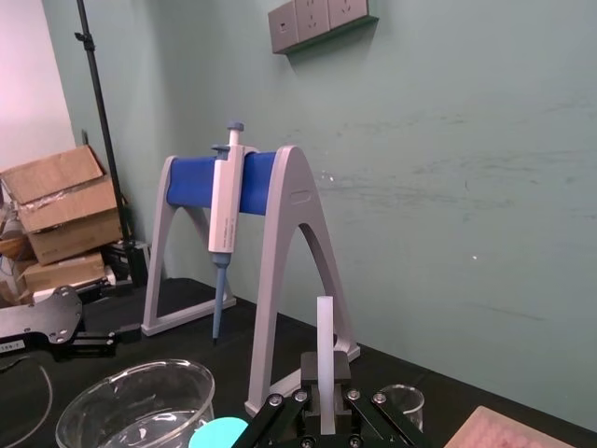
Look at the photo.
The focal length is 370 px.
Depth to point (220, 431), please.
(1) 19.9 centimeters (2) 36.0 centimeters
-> 1
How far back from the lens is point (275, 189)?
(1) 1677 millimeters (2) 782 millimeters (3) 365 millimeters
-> 3
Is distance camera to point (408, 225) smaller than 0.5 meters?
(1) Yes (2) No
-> 2
